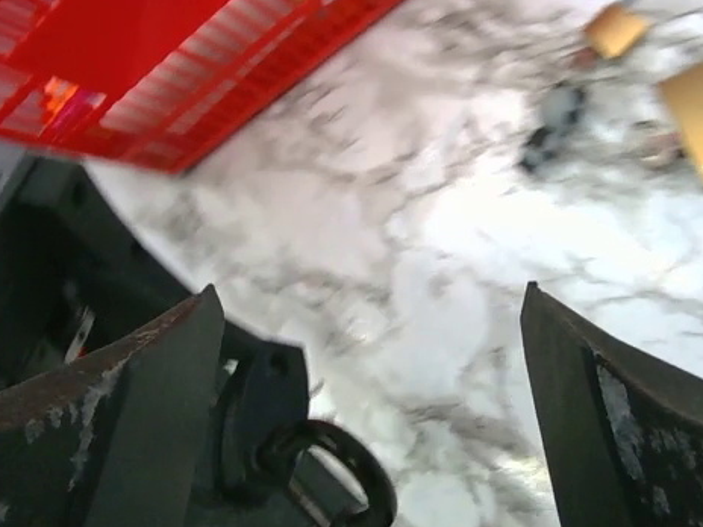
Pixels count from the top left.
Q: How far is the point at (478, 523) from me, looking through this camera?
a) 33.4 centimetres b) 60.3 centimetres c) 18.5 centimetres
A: a) 33.4 centimetres
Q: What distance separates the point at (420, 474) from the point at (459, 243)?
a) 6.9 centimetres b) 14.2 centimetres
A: b) 14.2 centimetres
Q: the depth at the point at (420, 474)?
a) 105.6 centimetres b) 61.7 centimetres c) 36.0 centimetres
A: c) 36.0 centimetres
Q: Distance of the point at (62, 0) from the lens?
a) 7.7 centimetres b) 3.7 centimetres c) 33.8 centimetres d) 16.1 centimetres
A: c) 33.8 centimetres
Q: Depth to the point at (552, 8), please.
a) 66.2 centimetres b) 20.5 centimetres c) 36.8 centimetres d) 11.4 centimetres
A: c) 36.8 centimetres
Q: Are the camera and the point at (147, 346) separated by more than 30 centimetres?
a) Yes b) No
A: b) No
